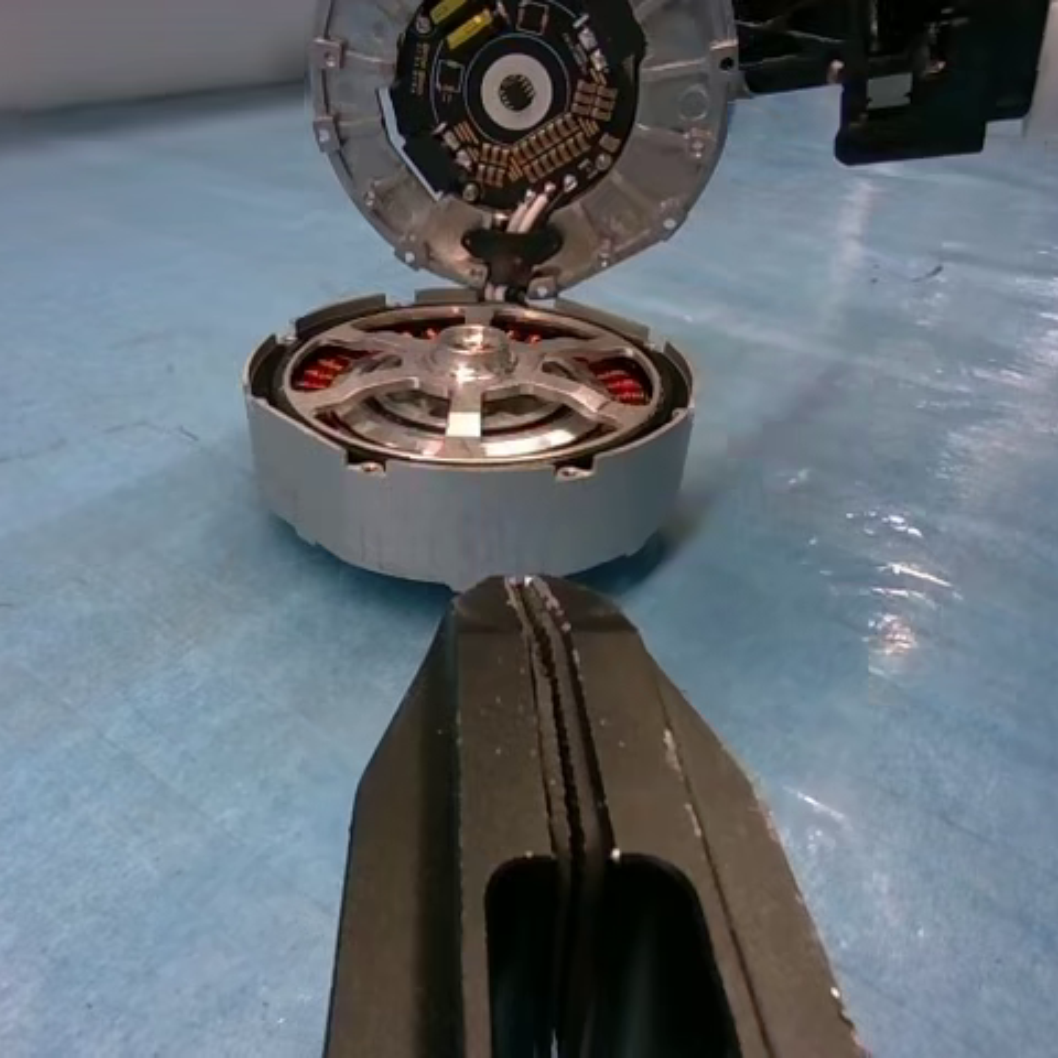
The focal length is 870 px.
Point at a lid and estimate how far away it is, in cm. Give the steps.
Pixel: (521, 142)
Edges: (322, 148), (721, 148)
Size in pixels = 721 - 322 = 399 px
Actual size ≈ 8.1 cm
Distance from the camera = focal length × actual size / size in pixels = 870 × 8.1 / 399 = 17.7 cm
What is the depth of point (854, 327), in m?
0.314
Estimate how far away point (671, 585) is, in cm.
18.8
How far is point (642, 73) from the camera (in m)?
0.163
